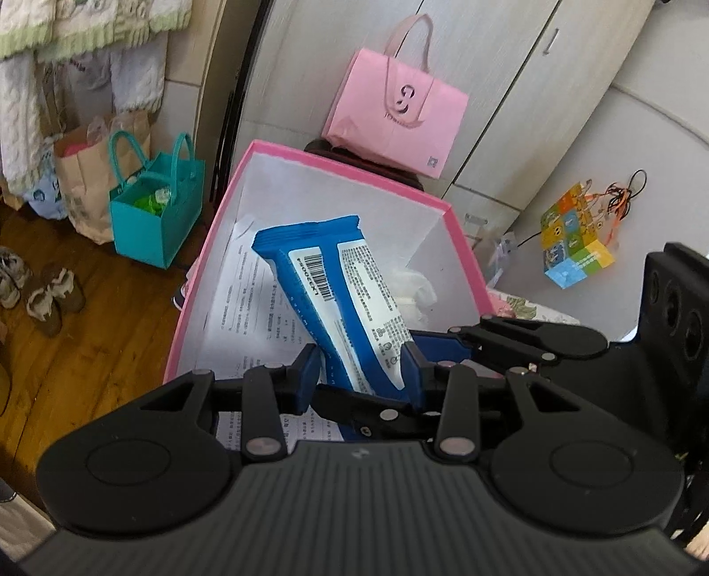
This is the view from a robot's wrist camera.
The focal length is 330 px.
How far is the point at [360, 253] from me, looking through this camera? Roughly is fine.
18 centimeters
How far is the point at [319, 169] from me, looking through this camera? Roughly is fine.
28 centimeters
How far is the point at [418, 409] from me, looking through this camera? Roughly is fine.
10 centimeters
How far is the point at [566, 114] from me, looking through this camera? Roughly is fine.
84 centimeters
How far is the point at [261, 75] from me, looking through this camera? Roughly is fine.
73 centimeters
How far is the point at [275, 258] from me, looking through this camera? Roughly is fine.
15 centimeters
